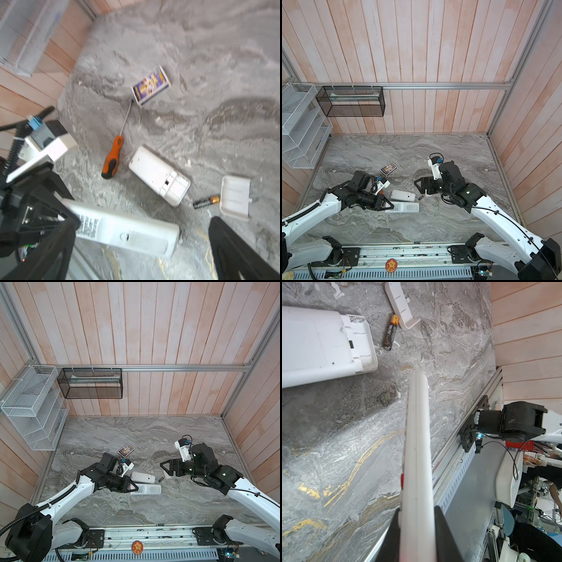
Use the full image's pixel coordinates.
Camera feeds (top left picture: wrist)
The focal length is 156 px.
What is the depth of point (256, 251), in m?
0.21
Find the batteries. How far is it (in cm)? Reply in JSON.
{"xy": [206, 201], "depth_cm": 25.5}
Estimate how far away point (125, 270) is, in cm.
29.6
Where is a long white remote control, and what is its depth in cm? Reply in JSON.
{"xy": [127, 230], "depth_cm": 21.8}
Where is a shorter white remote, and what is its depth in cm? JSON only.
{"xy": [159, 175], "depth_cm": 29.7}
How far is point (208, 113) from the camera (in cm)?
30.3
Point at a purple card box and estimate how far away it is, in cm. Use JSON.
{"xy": [150, 84], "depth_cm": 37.8}
